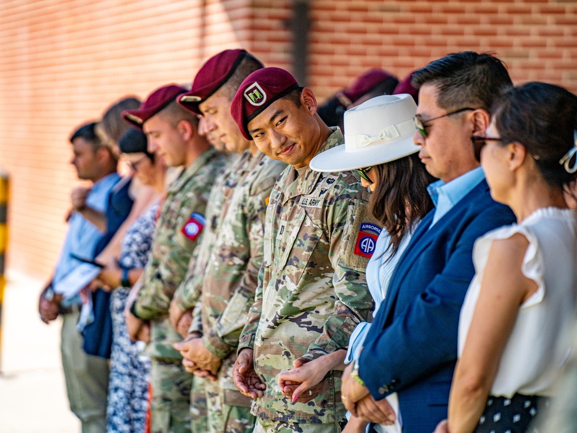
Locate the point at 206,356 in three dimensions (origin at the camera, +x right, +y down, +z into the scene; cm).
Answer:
(-36, 61, 670)

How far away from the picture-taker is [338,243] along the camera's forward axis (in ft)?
17.6

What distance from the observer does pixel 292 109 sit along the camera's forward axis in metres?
5.87

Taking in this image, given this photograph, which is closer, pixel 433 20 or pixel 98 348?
pixel 98 348

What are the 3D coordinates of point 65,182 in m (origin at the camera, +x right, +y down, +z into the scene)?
(-3.03, -0.47, 20.86)

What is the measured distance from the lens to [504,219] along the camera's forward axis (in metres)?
4.03

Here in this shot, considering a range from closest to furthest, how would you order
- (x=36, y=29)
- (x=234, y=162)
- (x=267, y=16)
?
(x=234, y=162), (x=267, y=16), (x=36, y=29)

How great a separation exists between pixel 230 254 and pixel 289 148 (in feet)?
3.82

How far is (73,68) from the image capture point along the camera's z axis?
67.1 ft

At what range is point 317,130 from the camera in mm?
5914

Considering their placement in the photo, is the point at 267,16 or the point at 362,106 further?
the point at 267,16

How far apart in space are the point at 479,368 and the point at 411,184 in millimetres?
1449

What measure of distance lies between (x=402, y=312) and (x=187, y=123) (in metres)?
4.43

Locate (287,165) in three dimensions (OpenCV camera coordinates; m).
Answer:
(-0.01, -0.23, 6.76)

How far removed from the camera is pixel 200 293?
296 inches

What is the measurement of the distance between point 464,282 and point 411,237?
0.86m

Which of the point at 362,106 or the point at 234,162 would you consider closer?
the point at 362,106

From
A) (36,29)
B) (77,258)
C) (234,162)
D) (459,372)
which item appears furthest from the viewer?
(36,29)

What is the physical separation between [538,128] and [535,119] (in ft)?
0.09

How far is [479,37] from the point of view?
1333 cm

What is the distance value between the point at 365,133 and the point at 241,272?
73.8 inches

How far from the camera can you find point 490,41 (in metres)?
13.3

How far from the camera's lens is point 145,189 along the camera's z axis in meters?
9.93
